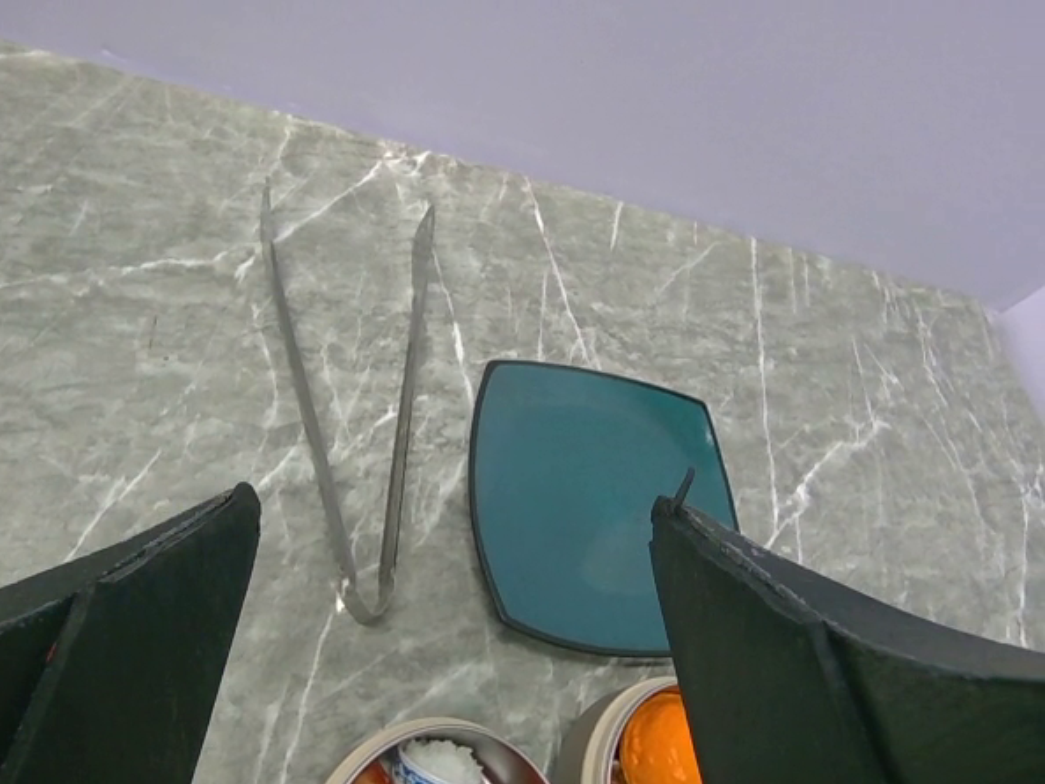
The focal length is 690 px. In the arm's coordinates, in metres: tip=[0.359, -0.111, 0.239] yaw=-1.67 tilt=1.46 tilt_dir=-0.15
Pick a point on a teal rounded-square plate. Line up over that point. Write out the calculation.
Teal rounded-square plate: at (577, 449)
Where the gripper would land: (289, 699)
Offset right in the picture ≈ 0.152 m
Offset up in the picture ≈ 0.160 m
Picture right, in the arm's axes = (cos(yaw), sin(yaw)) = (cos(-1.67), sin(-1.67)) = (-0.099, -0.995)
Picture up, in the arm's axes = (-sin(yaw), cos(yaw)) = (0.995, -0.099)
Move = offset right × picture right + offset up × picture up = 0.152 × (-0.099, -0.995) + 0.160 × (0.995, -0.099) = (0.144, -0.167) m
Goal = tip + move = (0.359, -0.111) + (0.144, -0.167) = (0.503, -0.278) m
Length of the move = √(0.144² + (-0.167)²) = 0.221 m
Lined up to begin with (within 0.02 m)? 0.221 ≥ 0.02, so no
